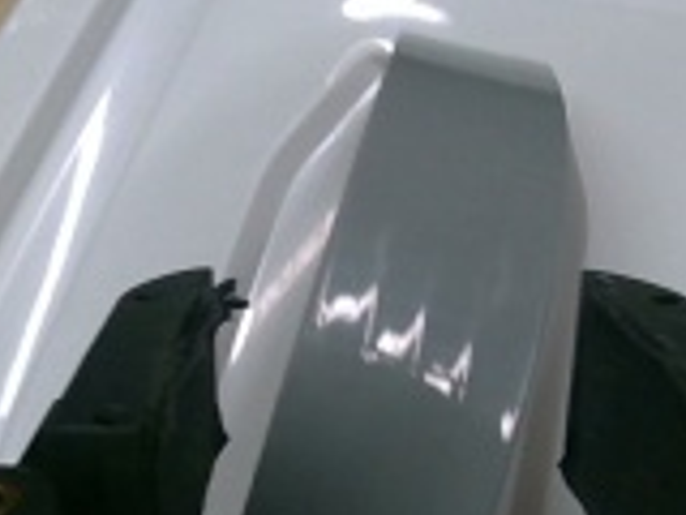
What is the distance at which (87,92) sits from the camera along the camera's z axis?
1.125 ft

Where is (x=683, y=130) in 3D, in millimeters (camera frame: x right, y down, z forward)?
(115, -42, 319)

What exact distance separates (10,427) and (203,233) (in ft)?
0.279

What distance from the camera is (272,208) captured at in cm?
30.6

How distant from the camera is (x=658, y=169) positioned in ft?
1.020

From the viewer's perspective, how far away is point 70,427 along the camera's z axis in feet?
0.253

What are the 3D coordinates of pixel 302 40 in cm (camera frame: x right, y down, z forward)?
(-1.5, -7.9, 34.5)

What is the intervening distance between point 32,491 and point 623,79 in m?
0.298

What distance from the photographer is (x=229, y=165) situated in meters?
0.318

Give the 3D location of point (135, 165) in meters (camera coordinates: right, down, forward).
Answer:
(-0.072, -0.032, 0.323)

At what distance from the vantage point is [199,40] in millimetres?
352

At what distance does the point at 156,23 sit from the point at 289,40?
5.4 cm

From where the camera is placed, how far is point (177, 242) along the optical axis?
0.303 meters

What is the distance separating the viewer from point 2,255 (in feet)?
1.011

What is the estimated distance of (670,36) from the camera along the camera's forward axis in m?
0.340

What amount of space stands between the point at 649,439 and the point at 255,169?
238 millimetres

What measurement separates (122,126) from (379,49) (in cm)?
9.6
